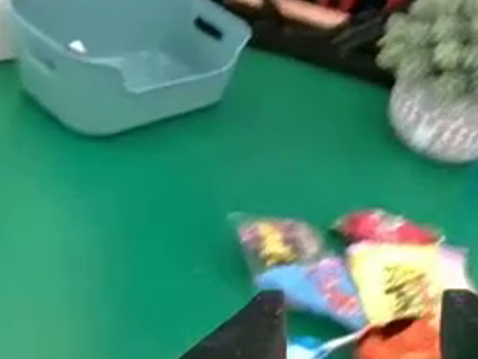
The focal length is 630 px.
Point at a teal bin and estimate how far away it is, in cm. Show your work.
Pixel: (129, 45)
Edges: (20, 68), (243, 45)
Span in the image = √((243 − 20)² + (68 − 45)²) = 224 px
Physical span ≈ 15.9 cm
Distance = focal length × physical span ÷ span in the image = 630 × 15.9 ÷ 224 = 44.7 cm
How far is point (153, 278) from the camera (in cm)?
32.6
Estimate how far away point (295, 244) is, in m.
0.35
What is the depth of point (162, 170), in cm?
40.2
